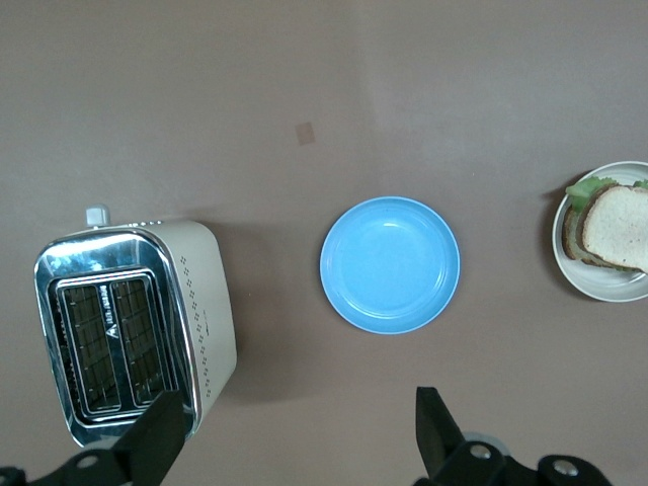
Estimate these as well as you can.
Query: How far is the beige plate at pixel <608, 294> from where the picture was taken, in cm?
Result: approximately 57cm
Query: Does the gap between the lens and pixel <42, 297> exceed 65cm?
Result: no
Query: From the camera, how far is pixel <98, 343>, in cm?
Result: approximately 44cm
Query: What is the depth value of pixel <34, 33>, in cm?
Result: approximately 56cm
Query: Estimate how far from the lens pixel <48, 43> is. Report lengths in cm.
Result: approximately 56cm
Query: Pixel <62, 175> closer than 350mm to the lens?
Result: no
